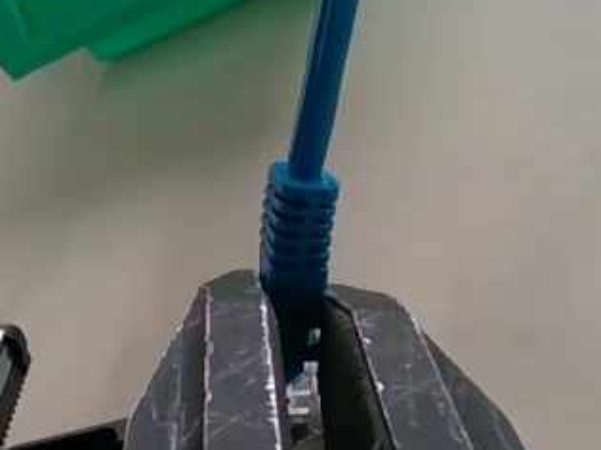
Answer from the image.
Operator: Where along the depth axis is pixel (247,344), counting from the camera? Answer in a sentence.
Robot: That's 7.5 cm.
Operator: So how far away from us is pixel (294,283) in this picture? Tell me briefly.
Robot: Somewhere near 8.7 cm.
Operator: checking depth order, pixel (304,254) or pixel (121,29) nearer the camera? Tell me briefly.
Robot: pixel (304,254)
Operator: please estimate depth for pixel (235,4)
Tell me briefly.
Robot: 23.3 cm, roughly.
